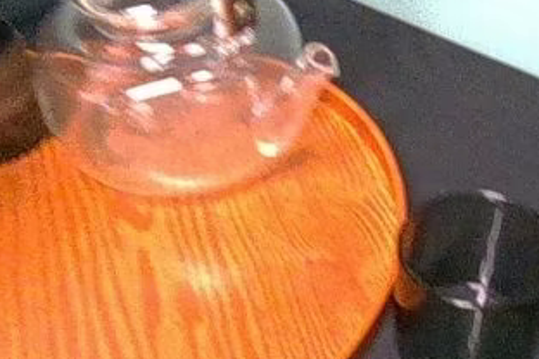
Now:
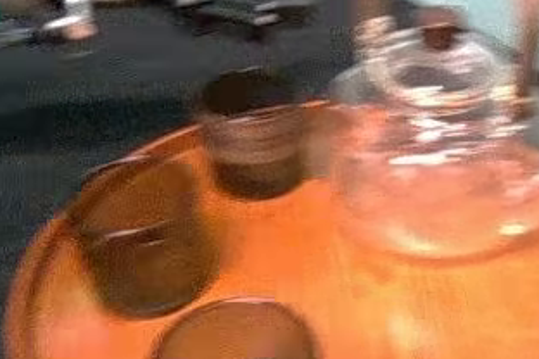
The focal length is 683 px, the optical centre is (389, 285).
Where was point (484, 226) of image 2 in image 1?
[237, 152]
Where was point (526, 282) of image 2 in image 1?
[293, 202]
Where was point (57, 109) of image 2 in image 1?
out of view
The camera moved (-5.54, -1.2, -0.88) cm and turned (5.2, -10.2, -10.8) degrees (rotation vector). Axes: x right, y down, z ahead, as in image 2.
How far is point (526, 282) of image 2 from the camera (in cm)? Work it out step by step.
In image 1: (293, 202)
Lens distortion: small
Corrected for the turn = (293, 202) rotated by (-5.2, 10.2, 10.8) degrees = (426, 260)
Disparity in x = 426 − 526 = -100 px
Pixels from centre = 426 − 389 = 37 px
Depth = (focal length × move right − pixels from centre × move ahead) / disparity = (683 × (-5.54) − 37 × (-0.88)) / (-100) = (-3783.82 − (-32.56)) / (-100) = -3751.26 / (-100) = 37.5 cm
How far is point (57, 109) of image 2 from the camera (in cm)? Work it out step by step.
In image 1: out of view, so can't triangulate
Depth ≈ 52.4 cm
